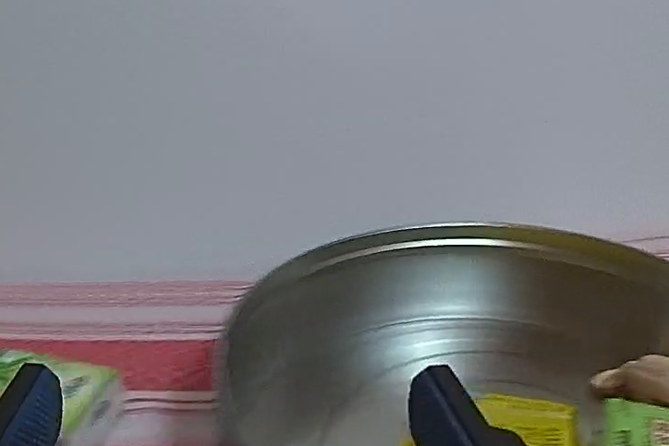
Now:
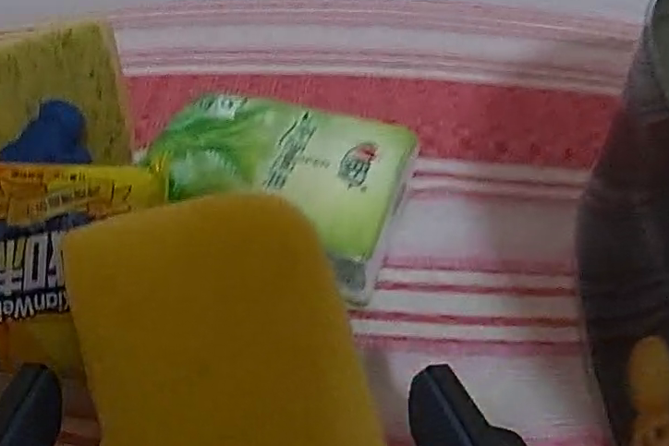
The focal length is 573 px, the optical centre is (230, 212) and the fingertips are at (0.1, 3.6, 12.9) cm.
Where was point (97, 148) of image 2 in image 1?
out of view
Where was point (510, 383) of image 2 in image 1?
out of view
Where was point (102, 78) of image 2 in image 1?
out of view
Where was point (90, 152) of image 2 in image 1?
out of view
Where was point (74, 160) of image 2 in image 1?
out of view
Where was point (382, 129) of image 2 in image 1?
[100, 369]
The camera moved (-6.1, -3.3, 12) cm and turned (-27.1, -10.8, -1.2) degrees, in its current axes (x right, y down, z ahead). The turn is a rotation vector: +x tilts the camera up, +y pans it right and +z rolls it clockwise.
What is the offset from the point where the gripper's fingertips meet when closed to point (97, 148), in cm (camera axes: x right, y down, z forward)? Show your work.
Match in image 1: out of view, so can't triangulate
Depth ≈ 19.2 cm
Right of the camera ≈ -4.6 cm
Down from the camera ≈ -2.2 cm
From the fingertips = (right, down, depth) − fingertips = (-4.6, -2.2, 19.2) − (0.1, 3.6, 12.9) = (-4.7, -5.8, 6.3) cm
If I closed now, would that point be between the fingertips? no
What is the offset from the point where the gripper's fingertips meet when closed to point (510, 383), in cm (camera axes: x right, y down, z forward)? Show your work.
Match in image 1: out of view, so can't triangulate
Depth ≈ 13.7 cm
Right of the camera ≈ 7.6 cm
Down from the camera ≈ 4.6 cm
From the fingertips = (right, down, depth) − fingertips = (7.6, 4.6, 13.7) − (0.1, 3.6, 12.9) = (7.5, 1.0, 0.8) cm
If I closed now, would that point be between the fingertips? no
